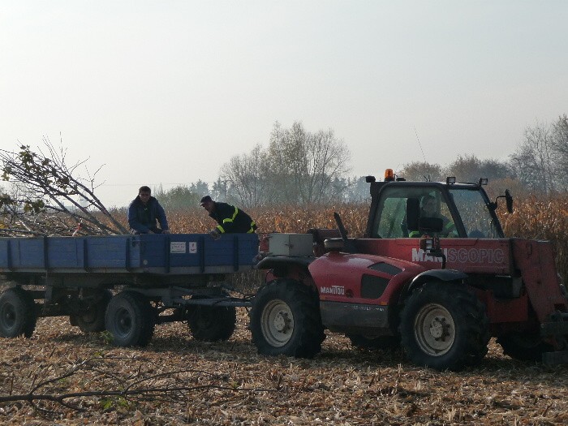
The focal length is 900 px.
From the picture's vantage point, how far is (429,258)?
1045 cm

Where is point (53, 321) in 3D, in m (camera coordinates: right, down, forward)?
(-4.53, 2.14, 17.72)

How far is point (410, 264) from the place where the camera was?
1047 cm

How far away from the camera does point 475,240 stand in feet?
33.3

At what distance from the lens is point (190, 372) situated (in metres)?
9.94

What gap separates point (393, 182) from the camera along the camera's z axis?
434 inches

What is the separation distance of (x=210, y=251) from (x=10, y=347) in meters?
3.22

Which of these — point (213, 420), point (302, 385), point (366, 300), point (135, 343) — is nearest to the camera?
point (213, 420)

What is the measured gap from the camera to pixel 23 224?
55.6ft

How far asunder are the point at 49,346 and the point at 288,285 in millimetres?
3912

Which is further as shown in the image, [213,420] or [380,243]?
[380,243]

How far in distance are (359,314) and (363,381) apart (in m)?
1.56

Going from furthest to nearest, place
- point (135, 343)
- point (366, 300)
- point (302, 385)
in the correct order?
1. point (135, 343)
2. point (366, 300)
3. point (302, 385)

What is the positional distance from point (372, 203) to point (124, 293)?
4341 millimetres

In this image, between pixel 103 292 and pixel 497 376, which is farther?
pixel 103 292

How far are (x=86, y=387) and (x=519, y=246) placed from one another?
490 centimetres

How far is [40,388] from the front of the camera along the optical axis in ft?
29.7

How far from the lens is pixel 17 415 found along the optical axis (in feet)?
25.4

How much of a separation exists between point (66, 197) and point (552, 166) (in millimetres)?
63303

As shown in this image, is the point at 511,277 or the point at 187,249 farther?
the point at 187,249

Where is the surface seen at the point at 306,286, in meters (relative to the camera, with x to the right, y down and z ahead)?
(0.28, 0.93, 11.52)

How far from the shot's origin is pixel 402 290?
10.4m

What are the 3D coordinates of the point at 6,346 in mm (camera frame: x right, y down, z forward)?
(-4101, 1981, 13352)
